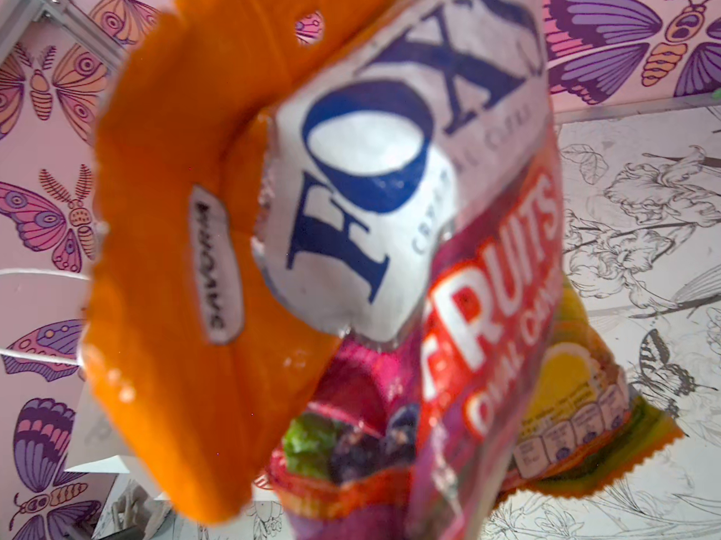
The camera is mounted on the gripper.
Estimate the distance between the camera and the point at (20, 520). Use meters.
0.631 m

If you measured from the camera, would the point at (86, 265) or the point at (125, 258) be closer?
the point at (125, 258)

How far apart, point to point, are the point at (13, 91) and the point at (366, 26)? Use meters.
0.780 m

